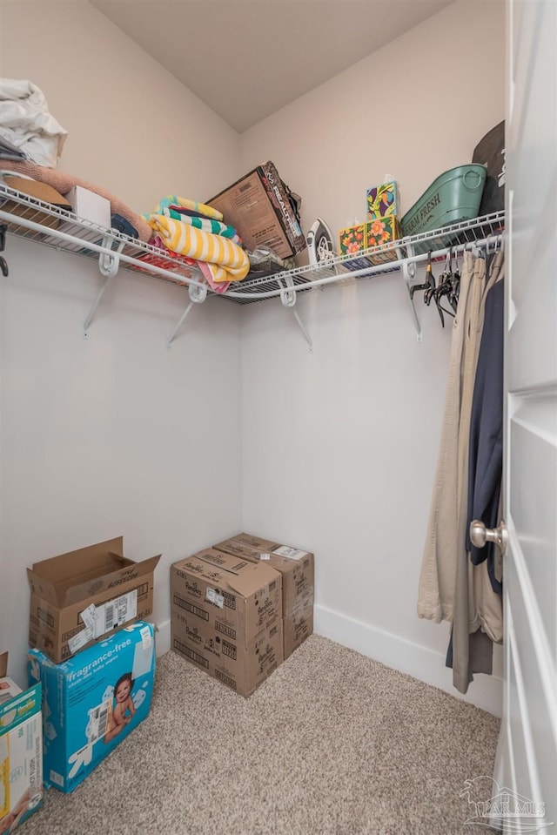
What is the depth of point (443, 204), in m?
1.207
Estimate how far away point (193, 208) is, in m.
1.565
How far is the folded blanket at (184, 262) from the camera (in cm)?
150.8
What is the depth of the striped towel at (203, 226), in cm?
154.4
